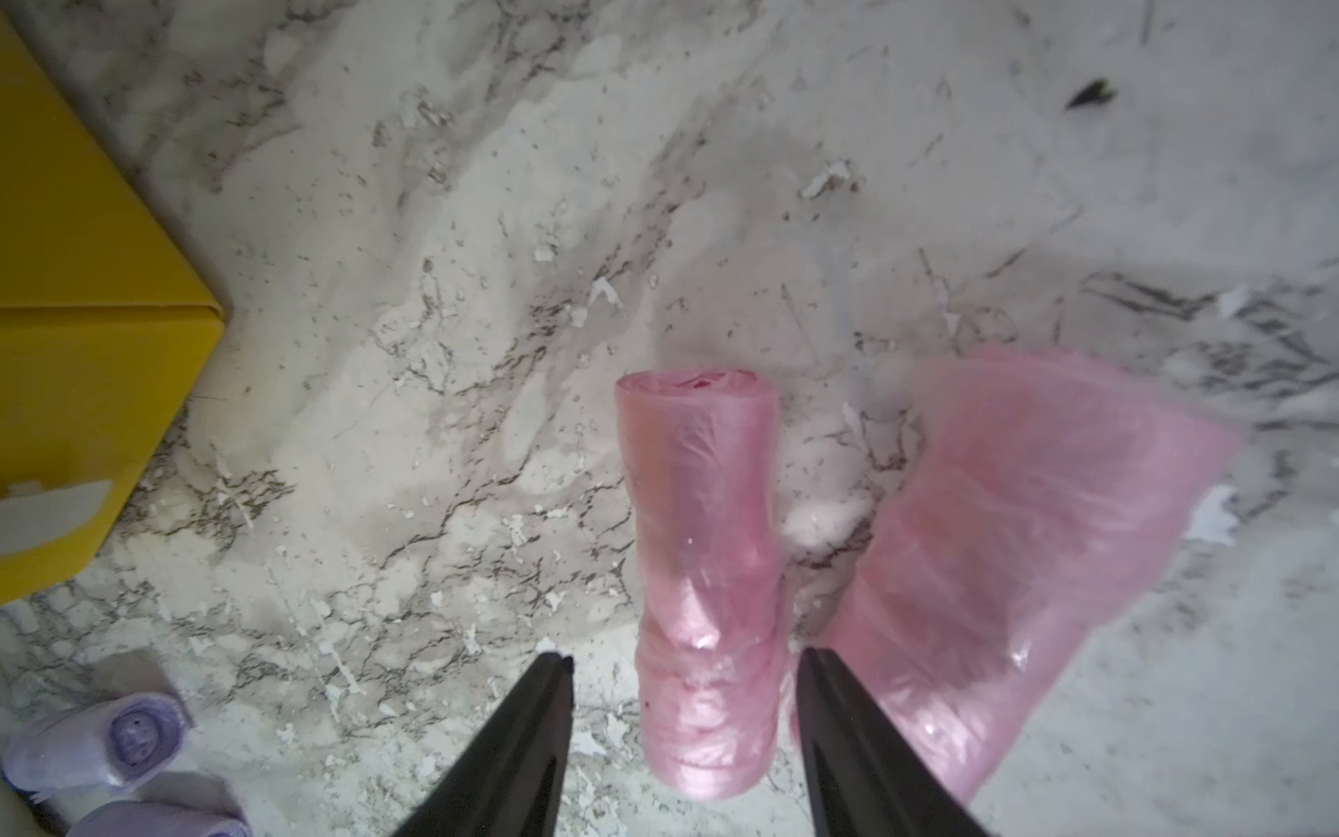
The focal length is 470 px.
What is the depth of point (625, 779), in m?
0.169
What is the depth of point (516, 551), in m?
0.158
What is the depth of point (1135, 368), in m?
0.100
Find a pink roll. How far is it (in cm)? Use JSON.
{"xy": [702, 566], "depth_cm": 10.7}
